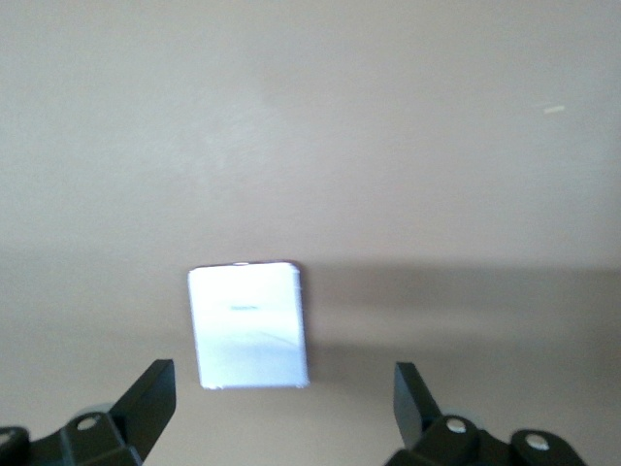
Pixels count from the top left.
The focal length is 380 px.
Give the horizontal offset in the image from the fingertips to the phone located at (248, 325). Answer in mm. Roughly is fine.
left 33 mm

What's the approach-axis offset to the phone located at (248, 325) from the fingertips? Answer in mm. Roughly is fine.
97 mm

